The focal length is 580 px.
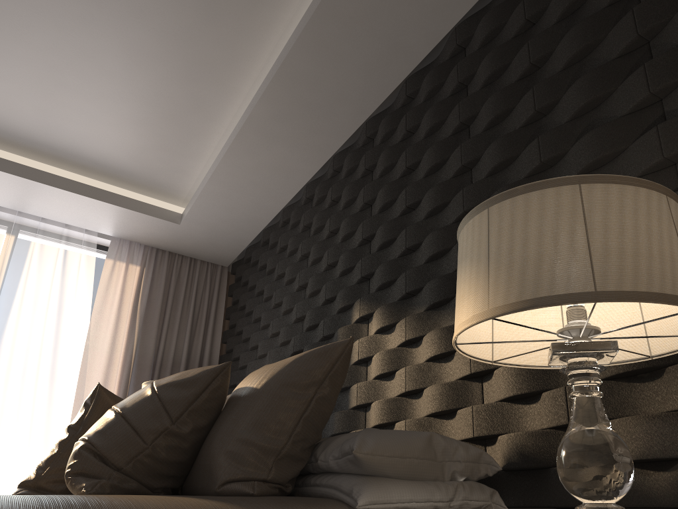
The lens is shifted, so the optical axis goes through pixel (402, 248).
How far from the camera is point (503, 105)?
209 centimetres

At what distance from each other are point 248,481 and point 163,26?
2.17 metres

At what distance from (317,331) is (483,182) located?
4.80 feet

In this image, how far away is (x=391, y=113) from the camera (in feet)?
9.49

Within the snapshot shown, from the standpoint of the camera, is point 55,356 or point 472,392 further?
point 55,356

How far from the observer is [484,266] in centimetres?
99

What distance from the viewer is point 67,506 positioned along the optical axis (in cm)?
118

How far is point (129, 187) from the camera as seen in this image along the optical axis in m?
4.19

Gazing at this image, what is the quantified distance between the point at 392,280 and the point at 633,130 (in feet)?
4.09

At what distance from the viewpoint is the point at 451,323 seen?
6.92 ft

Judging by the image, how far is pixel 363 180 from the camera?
3.07 m

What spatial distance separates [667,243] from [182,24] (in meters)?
2.57

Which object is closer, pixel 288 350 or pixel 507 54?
pixel 507 54

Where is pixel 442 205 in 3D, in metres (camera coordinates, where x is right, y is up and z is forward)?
(0.16, 0.17, 2.32)

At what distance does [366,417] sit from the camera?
253 centimetres

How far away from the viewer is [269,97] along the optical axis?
117 inches

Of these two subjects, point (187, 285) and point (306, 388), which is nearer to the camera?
point (306, 388)

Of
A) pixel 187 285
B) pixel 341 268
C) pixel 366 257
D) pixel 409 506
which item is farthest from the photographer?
pixel 187 285

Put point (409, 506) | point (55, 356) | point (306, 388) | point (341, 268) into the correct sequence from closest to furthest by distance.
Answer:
point (409, 506)
point (306, 388)
point (341, 268)
point (55, 356)

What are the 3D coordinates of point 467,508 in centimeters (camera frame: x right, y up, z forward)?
(18, -71, 159)

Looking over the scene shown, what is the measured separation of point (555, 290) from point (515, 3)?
1668 mm

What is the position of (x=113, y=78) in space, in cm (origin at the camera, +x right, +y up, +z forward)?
(-155, 91, 311)

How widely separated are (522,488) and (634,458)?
42 cm
